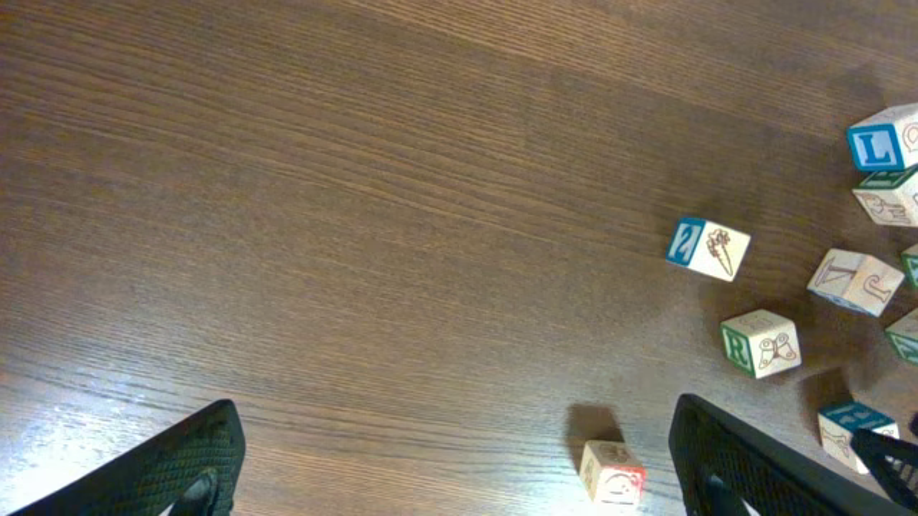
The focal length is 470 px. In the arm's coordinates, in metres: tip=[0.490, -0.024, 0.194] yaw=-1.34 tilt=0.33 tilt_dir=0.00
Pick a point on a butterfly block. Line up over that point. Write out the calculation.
Butterfly block: at (849, 416)
Where the gripper would land: (433, 269)
Offset right in the picture ~ 0.285 m
Offset up in the picture ~ -0.102 m
Picture right, in the arm's axes = (cos(yaw), sin(yaw)) = (cos(-1.34), sin(-1.34)) = (0.229, -0.973)
Picture up, in the arm's axes = (-sin(yaw), cos(yaw)) = (0.973, 0.229)
Move = offset right * picture right + offset up * picture up = 0.285 * (0.229, -0.973) + (-0.102) * (0.973, 0.229) = (-0.034, -0.301) m
Goal = tip + move = (0.490, -0.024) + (-0.034, -0.301) = (0.456, -0.325) m
Length of the move = sqrt((-0.034)**2 + (-0.301)**2) = 0.303 m
Lined up before moving (within 0.02 m)? 0.303 >= 0.02, so no
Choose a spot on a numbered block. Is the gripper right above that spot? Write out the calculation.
Numbered block: at (709, 245)
Where the gripper would land: (433, 269)
Offset right in the picture ~ 0.162 m
Offset up in the picture ~ 0.019 m
Picture right, in the arm's axes = (cos(yaw), sin(yaw)) = (cos(-1.34), sin(-1.34)) = (0.229, -0.973)
Picture up, in the arm's axes = (-sin(yaw), cos(yaw)) = (0.973, 0.229)
Move = offset right * picture right + offset up * picture up = 0.162 * (0.229, -0.973) + 0.019 * (0.973, 0.229) = (0.056, -0.153) m
Goal = tip + move = (0.490, -0.024) + (0.056, -0.153) = (0.546, -0.177) m
Length of the move = sqrt(0.056**2 + (-0.153)**2) = 0.163 m
Lined up (within 0.02 m)? 0.163 >= 0.02, so no
